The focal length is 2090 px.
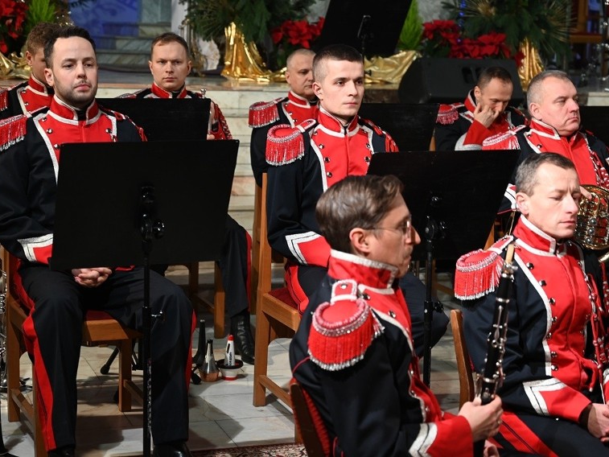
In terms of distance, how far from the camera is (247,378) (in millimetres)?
9210

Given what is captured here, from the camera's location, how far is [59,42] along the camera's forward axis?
7763 millimetres

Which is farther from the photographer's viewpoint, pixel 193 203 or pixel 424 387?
pixel 193 203

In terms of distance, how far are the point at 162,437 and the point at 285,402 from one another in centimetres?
119

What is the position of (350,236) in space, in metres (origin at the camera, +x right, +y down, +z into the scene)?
(0.10, 0.02, 4.56)

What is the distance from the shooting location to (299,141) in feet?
27.1

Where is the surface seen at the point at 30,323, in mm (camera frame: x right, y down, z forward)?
(-923, 319, 7040)

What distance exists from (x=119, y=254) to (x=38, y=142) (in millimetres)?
1310

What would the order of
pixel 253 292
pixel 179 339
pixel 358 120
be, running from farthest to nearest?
pixel 253 292 > pixel 358 120 > pixel 179 339

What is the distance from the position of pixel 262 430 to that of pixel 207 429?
0.69ft

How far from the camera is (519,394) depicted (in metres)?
5.87

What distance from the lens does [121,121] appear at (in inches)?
323

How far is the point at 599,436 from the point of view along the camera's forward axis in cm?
577

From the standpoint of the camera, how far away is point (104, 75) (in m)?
18.2

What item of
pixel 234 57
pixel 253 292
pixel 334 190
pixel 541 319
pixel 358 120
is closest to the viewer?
pixel 334 190

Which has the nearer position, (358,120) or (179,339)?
(179,339)

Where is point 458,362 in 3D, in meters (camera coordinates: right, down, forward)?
(0.44, 0.39, 6.01)

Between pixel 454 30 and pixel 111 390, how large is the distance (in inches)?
319

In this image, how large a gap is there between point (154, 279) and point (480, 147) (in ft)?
12.1

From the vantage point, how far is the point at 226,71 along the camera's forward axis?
1584 centimetres

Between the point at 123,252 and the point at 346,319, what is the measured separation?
2.35m

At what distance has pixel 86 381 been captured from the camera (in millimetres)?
9052

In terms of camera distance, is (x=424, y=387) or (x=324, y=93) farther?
(x=324, y=93)
